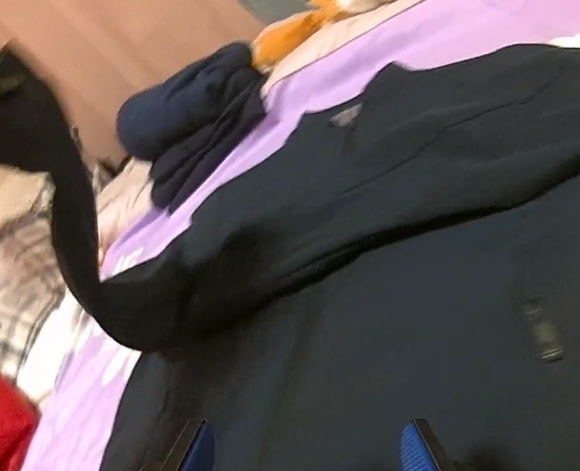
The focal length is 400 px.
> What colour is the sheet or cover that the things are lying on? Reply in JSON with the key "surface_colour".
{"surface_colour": "light purple"}
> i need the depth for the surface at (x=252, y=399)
The depth is 25.9 centimeters.
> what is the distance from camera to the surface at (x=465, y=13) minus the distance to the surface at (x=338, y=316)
My estimate is 25.2 centimeters.
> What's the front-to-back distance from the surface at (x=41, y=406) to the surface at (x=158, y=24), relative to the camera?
Something like 66.6 centimeters.
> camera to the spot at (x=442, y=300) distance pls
Estimated at 21.6 centimeters.
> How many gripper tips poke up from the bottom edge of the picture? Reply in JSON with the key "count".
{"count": 2}
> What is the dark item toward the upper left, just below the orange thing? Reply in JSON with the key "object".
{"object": "folded dark navy cloth or clothing"}
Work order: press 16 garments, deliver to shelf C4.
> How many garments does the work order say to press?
16 garments
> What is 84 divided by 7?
It is 12.
